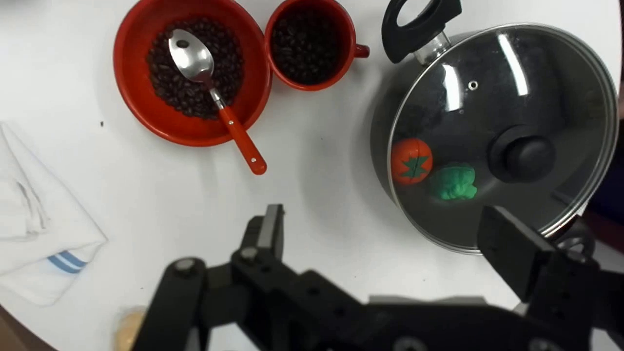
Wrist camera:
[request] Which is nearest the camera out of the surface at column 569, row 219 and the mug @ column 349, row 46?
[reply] mug @ column 349, row 46
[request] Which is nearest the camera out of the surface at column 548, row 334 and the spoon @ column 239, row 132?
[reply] surface at column 548, row 334
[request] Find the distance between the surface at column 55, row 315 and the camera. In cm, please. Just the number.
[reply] 51
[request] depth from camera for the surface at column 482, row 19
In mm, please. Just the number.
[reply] 439
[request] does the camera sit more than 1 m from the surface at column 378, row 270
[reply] nope
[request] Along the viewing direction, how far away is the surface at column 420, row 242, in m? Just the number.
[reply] 0.53
